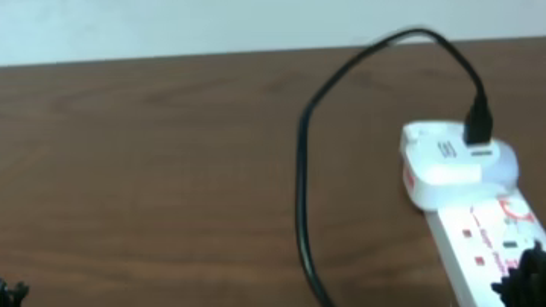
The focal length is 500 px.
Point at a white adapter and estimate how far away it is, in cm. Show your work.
Pixel: (458, 177)
Edge pixels: (442, 262), (537, 221)
Size in the image = sqrt((537 - 442)^2 + (262 - 221)^2) = 103 px
True size: about 7.0 cm
Depth = focal length * true size / size in the image = 500 * 7.0 / 103 = 34.0 cm
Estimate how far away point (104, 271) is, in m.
0.338
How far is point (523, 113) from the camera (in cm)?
47.2
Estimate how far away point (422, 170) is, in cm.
32.9
